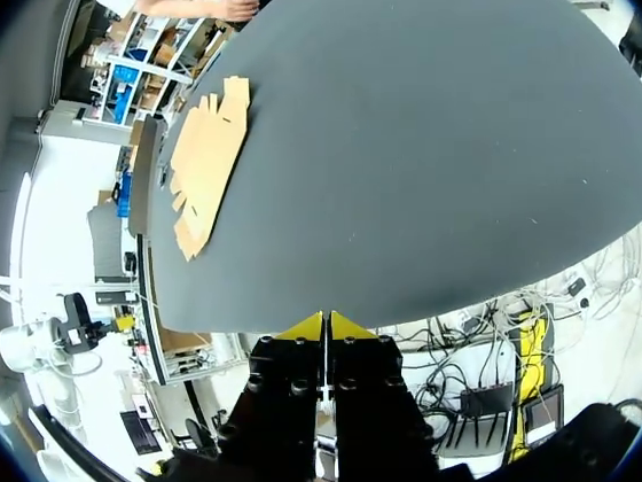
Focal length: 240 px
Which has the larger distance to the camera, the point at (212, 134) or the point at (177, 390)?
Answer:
point at (177, 390)
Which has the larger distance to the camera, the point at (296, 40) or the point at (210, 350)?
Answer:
point at (210, 350)
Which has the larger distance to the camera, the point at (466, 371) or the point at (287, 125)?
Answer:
point at (466, 371)
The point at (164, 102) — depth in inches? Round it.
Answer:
104
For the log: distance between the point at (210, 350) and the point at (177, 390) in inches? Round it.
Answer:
69
